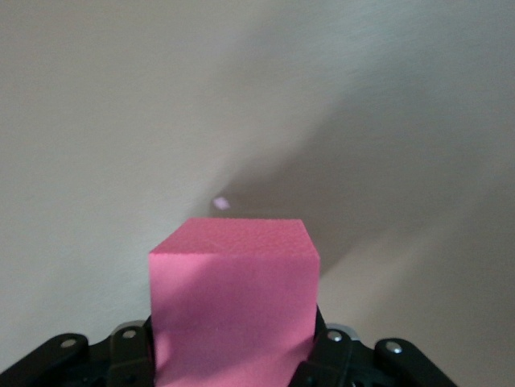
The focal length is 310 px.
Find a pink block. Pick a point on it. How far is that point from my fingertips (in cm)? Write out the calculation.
Where the fingertips would meet: at (240, 315), depth ≈ 16.4 cm
Pink block: at (235, 281), depth ≈ 10.8 cm
Forward = object depth - fingertip depth = 10.8 - 16.4 = -5.6 cm
Right of the fingertips ≈ 0.2 cm
Down from the fingertips ≈ -3.3 cm
Distance = √(forward² + right² + down²) = √((-5.6)² + 0.2² + (-3.3)²) = 6.5 cm
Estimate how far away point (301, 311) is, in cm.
11.0
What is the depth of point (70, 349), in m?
0.102
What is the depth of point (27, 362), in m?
0.096
